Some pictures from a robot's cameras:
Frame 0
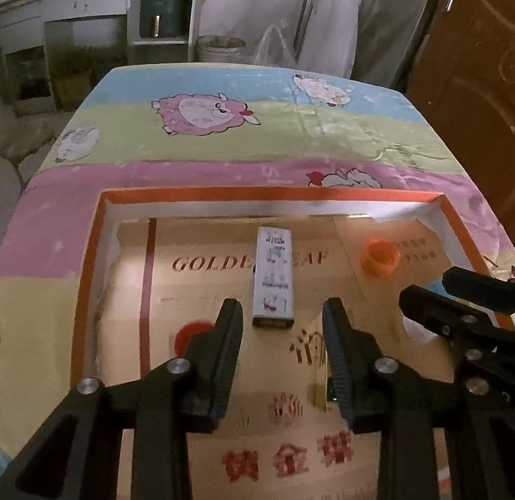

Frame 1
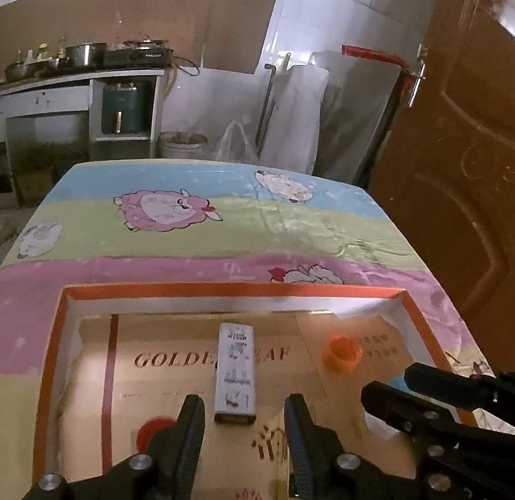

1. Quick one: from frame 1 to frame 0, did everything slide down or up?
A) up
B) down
A)
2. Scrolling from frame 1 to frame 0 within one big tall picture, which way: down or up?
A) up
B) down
B)
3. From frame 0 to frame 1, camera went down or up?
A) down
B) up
B)
